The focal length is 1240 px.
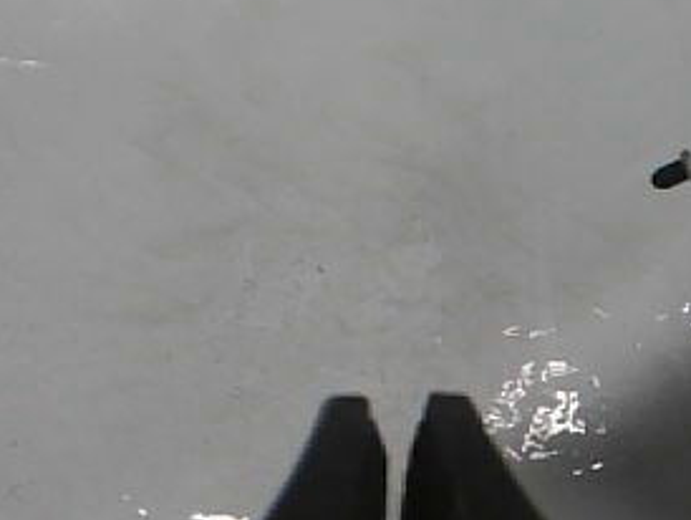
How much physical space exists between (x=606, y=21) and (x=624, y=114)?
0.029 metres

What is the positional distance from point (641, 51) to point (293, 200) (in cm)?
12.7

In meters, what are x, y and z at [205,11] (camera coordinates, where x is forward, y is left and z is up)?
(0.298, 0.034, 0.060)

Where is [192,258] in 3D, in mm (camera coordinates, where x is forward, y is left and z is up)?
(283, 34, 0)

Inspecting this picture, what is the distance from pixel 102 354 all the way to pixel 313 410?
0.050 meters

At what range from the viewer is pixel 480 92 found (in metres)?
0.329

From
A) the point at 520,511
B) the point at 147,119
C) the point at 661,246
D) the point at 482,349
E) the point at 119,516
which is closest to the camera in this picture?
the point at 520,511

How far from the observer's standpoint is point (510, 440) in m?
0.309

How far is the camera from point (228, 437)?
277mm

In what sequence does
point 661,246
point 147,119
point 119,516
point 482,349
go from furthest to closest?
point 661,246 > point 482,349 > point 147,119 > point 119,516

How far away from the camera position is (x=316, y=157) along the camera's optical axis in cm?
30.2

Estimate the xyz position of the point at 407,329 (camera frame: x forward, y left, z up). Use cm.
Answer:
(30.3, -1.5, -1.7)

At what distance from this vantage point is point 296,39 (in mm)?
308

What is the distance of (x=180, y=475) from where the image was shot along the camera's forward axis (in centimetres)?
27.1

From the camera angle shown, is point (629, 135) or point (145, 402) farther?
point (629, 135)

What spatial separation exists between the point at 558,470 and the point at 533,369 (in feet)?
0.082

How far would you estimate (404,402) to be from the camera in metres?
0.298

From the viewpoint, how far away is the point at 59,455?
0.857 ft

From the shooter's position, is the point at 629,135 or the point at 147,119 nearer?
the point at 147,119

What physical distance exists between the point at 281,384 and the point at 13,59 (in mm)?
93

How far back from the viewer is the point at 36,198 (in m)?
0.270

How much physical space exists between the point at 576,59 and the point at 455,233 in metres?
0.070

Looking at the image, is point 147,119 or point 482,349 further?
point 482,349
